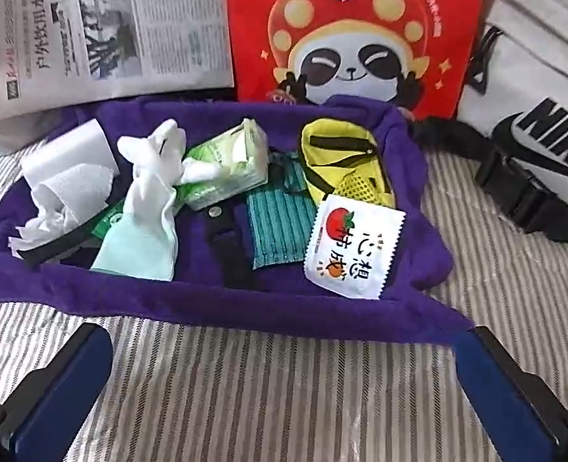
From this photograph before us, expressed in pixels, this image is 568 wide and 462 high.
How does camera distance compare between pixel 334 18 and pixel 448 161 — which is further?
pixel 448 161

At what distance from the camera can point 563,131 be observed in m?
0.275

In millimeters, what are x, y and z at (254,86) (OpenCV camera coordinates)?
(-29, -144, 387)

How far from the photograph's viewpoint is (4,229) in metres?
0.292

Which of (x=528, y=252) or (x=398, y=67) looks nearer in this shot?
(x=528, y=252)

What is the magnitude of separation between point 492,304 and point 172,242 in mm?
248

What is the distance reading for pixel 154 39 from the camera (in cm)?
35.2

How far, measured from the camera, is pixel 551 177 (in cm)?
30.2

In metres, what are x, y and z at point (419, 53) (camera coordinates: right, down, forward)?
(0.125, -0.161, 0.331)

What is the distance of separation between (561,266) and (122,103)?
0.451m

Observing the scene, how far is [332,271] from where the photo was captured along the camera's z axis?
10.76 inches

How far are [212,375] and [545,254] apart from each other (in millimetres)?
286

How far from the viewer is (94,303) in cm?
27.1

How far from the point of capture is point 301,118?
1.229 feet

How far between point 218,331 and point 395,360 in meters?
0.122

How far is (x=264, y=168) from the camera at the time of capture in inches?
12.17

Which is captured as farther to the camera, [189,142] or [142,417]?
[189,142]

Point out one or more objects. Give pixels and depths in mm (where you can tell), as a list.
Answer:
- yellow pouch (343, 158)
- purple towel (211, 297): 254 mm
- tomato sachet (353, 254): 264 mm
- white sock (152, 171): 306 mm
- tissue pack (231, 165): 303 mm
